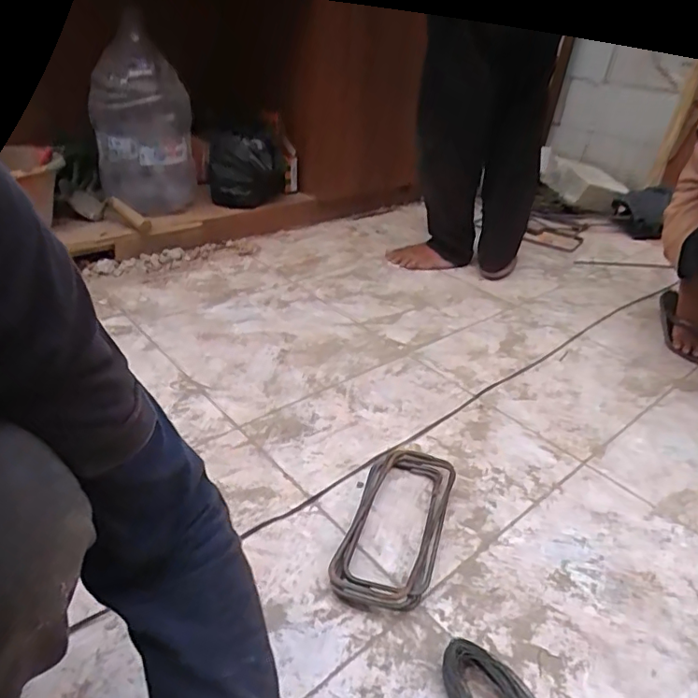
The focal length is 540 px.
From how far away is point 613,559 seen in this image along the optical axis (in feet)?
2.354

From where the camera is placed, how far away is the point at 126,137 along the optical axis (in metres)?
1.369

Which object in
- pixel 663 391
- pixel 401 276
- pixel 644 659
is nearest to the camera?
pixel 644 659

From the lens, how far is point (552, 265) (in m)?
1.667

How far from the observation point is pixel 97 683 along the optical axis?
0.532 meters

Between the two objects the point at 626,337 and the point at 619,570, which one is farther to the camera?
the point at 626,337

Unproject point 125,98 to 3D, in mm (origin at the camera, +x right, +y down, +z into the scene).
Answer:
(-555, -622, 1354)

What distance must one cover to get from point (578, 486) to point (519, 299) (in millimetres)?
709

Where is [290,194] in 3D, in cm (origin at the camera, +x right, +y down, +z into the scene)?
(-19.8, -51.8, 182.3)

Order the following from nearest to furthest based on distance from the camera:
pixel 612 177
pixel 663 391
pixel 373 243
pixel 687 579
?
pixel 687 579
pixel 663 391
pixel 373 243
pixel 612 177

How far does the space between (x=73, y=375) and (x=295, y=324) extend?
954mm

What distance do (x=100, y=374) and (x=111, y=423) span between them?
27 millimetres

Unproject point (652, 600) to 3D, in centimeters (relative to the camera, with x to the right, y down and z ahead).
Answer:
(38.2, 31.6, 66.9)

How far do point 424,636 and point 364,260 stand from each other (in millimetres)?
1171

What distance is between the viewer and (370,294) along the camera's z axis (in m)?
1.367

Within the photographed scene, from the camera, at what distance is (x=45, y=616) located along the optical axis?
249mm

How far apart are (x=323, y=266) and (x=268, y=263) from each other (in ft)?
0.518

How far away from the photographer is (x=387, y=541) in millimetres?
712

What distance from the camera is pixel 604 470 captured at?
2.845ft

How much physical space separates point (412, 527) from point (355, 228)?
4.391 ft

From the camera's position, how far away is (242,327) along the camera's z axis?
1159 mm

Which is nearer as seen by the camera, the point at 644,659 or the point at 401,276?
the point at 644,659
